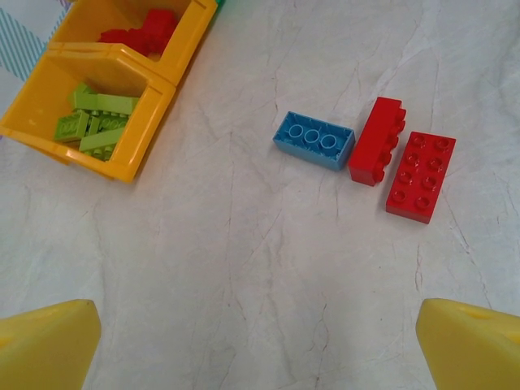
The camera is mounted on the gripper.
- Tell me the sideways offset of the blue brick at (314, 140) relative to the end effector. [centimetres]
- 5.2 cm to the right
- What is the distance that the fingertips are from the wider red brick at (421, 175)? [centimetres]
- Roughly 19.1 cm
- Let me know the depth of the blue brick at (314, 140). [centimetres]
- Roughly 28.5 cm
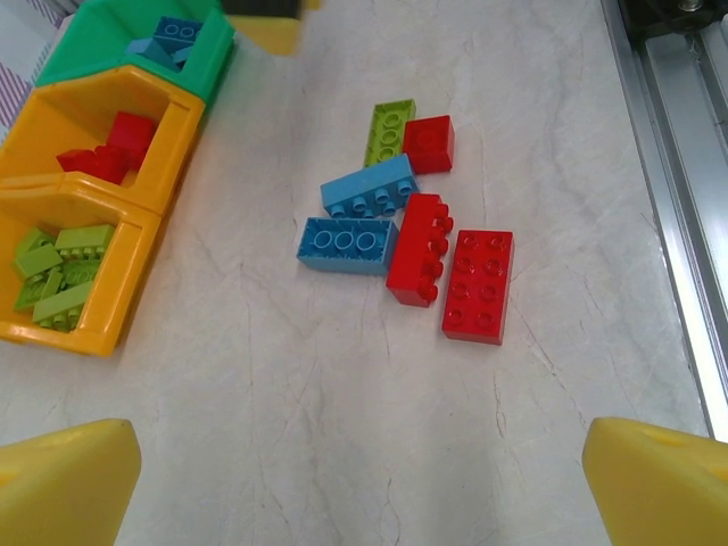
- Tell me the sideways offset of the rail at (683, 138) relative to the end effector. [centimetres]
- 19.3 cm to the right
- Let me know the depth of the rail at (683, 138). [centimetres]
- Roughly 26.3 cm
